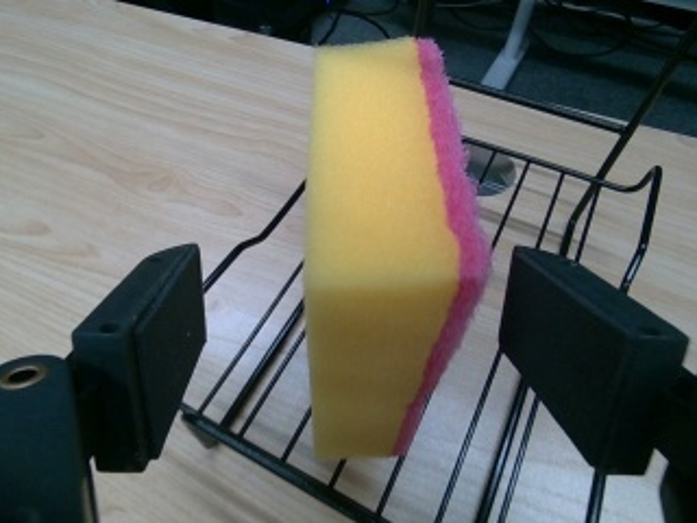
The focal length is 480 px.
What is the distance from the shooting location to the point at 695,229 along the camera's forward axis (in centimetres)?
27.3

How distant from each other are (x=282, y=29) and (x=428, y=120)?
150.5cm

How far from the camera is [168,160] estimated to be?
11.72 inches

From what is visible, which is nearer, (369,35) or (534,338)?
(534,338)

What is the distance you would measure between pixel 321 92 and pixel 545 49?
1727 mm

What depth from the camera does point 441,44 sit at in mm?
1576

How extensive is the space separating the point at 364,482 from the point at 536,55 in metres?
1.66

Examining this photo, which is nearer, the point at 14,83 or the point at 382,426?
the point at 382,426

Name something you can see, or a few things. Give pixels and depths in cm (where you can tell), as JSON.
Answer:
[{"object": "black wire rack", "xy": [552, 219]}, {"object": "yellow-and-pink sponge", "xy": [388, 251], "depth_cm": 7.6}]

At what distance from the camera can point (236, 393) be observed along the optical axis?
208mm

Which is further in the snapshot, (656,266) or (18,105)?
(18,105)

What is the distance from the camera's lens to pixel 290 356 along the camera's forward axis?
0.719 feet

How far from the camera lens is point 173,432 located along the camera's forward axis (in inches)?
7.74

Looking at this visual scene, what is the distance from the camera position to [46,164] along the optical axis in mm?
294

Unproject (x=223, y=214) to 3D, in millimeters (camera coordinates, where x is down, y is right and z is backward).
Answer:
(-27, -73, -271)

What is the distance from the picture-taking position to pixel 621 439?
0.247 feet

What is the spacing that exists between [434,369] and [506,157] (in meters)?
0.23

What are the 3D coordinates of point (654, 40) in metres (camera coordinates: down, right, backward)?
(-0.724, 0.998, -1.614)
